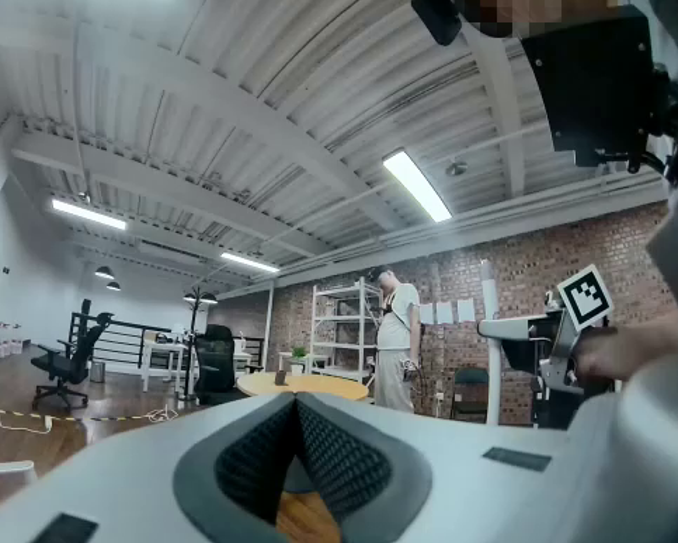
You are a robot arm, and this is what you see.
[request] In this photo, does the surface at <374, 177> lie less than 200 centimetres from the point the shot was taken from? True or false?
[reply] false
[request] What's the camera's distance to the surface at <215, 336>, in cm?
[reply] 248.5
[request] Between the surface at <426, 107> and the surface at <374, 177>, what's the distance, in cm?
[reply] 132.6
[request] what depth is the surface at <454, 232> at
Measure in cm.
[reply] 388.1
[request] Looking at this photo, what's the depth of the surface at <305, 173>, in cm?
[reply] 312.9
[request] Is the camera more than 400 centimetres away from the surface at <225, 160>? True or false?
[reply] false
